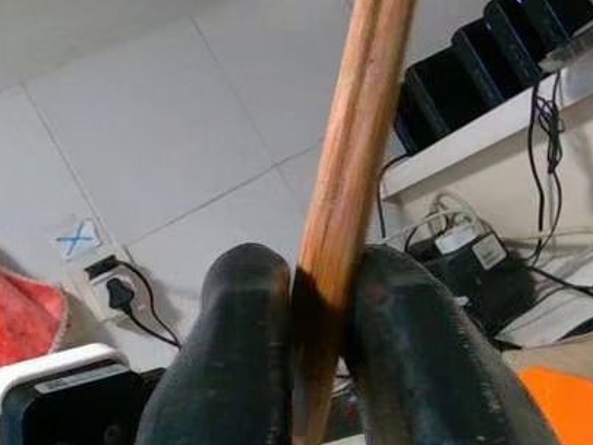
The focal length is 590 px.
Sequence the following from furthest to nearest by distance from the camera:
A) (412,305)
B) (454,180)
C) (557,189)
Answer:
(454,180) → (557,189) → (412,305)

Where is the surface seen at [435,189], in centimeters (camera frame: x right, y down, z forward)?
(21.0, -4.9, 90.3)

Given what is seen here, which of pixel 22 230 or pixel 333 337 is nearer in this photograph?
pixel 333 337

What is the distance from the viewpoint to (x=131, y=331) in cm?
87.9

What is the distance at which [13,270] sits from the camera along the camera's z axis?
2.787 feet

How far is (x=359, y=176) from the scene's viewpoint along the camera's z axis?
0.284ft

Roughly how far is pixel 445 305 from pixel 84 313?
86.1 cm

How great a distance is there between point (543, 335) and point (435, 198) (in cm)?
28.9

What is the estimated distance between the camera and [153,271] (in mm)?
908

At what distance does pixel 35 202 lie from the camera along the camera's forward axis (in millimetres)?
875

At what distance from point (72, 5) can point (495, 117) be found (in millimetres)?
669

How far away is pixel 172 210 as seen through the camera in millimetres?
935

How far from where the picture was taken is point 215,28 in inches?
39.79

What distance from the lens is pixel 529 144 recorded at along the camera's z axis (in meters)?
0.696

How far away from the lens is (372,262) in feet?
0.300

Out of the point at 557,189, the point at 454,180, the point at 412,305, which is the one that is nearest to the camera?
the point at 412,305

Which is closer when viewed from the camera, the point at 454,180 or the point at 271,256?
the point at 271,256

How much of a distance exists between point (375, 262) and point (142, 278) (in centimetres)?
84.8

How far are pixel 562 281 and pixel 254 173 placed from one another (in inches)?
19.73

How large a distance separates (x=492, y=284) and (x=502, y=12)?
0.364m

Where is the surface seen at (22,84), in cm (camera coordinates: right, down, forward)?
(-42.9, -21.6, 89.6)

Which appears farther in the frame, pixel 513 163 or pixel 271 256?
pixel 513 163

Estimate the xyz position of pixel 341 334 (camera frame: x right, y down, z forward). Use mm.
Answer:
(7, 18, 92)
